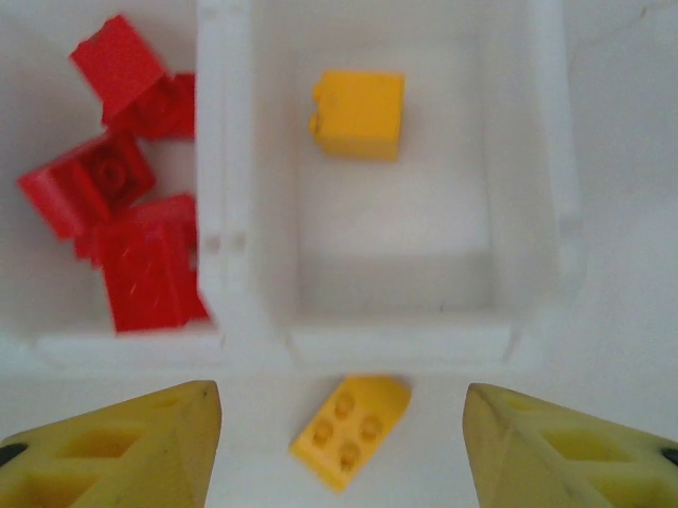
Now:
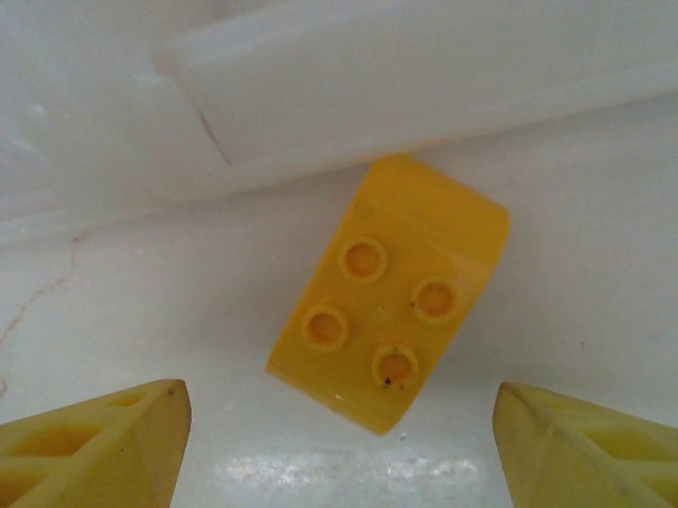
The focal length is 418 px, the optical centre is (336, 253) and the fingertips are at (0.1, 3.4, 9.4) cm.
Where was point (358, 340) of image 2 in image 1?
[334, 444]
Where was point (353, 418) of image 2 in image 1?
[326, 480]
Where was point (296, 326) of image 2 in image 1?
[306, 437]
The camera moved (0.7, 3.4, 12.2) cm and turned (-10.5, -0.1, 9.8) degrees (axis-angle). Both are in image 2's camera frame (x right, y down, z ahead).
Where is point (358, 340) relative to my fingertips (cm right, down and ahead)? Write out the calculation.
Match in image 1: (334, 444)
Lens distortion: small, but the shift is too small to rely on once the turn is undone
Depth by eye ≈ 8.7 cm
Right of the camera = (x − centre x) × depth ÷ focal length = (358 − 336) × 8.7 ÷ 418 = 0.5 cm
Down from the camera = (y − centre y) × depth ÷ focal length = (340 − 253) × 8.7 ÷ 418 = 1.8 cm
Offset = (right, down, depth) − fingertips = (0.5, 1.8, 8.7) − (0.1, 3.4, 9.4) = (0.4, -1.6, -0.7) cm
Would closing now pinch that exact spot? maybe
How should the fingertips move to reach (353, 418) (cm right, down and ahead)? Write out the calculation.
Match in image 1: (326, 480)
Lens distortion: small, but the shift is too small to rely on once the turn is undone
Depth by eye ≈ 9.2 cm
Right of the camera = (x − centre x) × depth ÷ focal length = (353 − 336) × 9.2 ÷ 418 = 0.4 cm
Down from the camera = (y − centre y) × depth ÷ focal length = (418 − 253) × 9.2 ÷ 418 = 3.6 cm
Offset = (right, down, depth) − fingertips = (0.4, 3.6, 9.2) − (0.1, 3.4, 9.4) = (0.3, 0.2, -0.2) cm
Would closing now pinch that exact spot? yes
